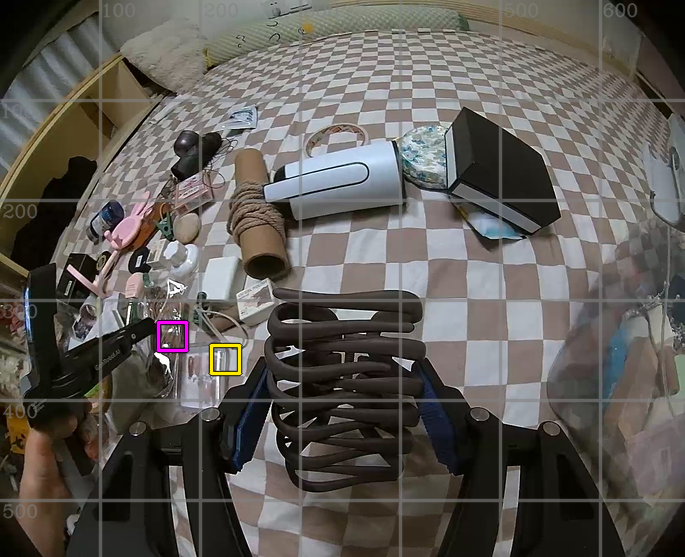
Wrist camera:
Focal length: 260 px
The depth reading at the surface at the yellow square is nine inches.
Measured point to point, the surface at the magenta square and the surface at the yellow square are three inches apart.
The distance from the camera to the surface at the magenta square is ten inches.
